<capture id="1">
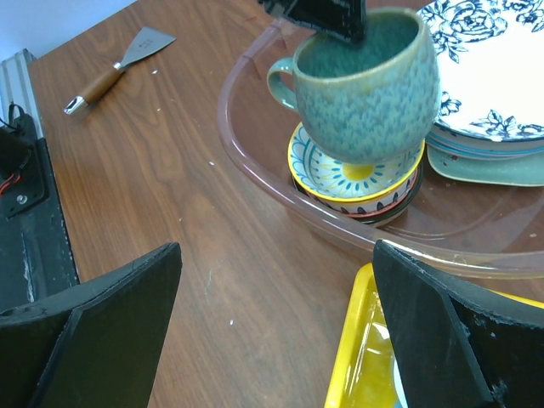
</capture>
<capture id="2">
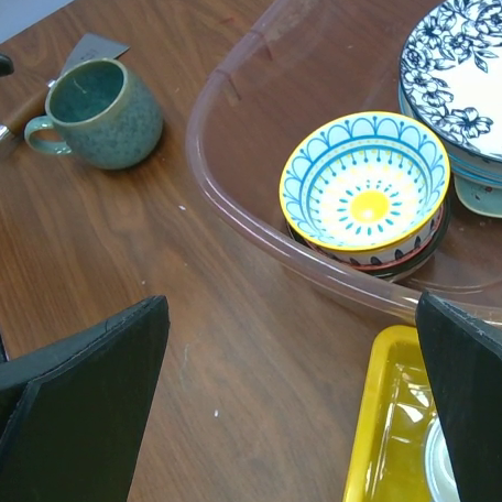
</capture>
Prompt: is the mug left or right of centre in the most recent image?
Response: left

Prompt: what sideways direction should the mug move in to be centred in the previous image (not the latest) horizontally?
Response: left

